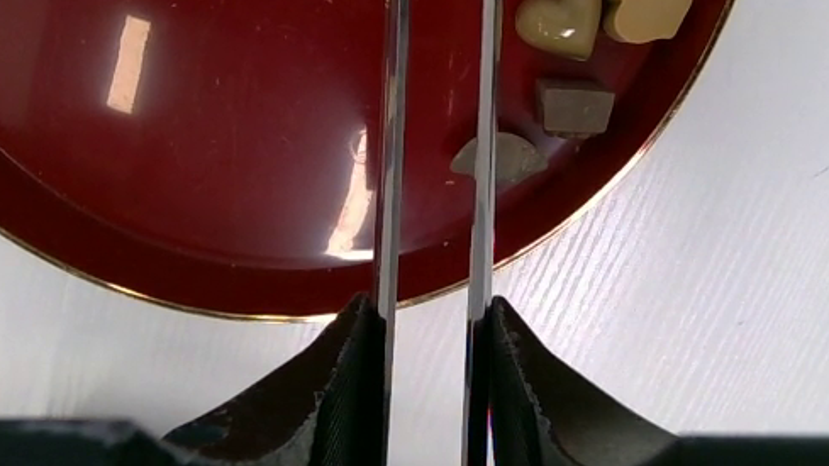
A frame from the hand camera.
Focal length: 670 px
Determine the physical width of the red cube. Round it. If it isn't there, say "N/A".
N/A
